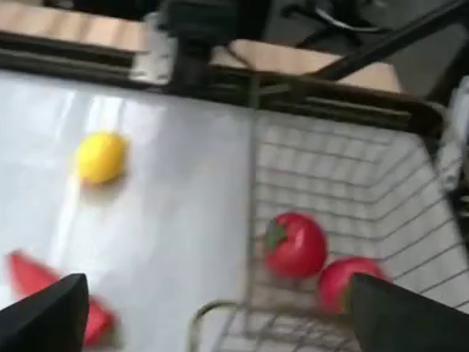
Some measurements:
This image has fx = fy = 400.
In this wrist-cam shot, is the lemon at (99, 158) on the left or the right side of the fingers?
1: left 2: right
1
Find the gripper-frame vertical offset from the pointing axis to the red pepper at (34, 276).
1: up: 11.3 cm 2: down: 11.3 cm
2
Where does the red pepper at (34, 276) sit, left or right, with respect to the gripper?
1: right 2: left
2
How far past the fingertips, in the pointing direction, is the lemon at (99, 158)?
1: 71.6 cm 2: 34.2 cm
2
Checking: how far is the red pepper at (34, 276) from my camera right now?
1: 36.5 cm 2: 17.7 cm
1
